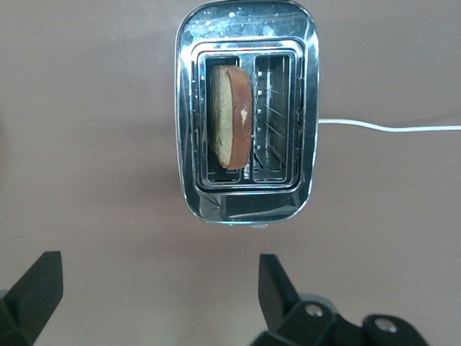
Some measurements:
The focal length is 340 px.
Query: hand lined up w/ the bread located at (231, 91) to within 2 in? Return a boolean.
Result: false
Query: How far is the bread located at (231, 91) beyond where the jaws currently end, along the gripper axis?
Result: 159 mm
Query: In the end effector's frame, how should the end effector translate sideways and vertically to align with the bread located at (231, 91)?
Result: 54 mm to the right / 87 mm up
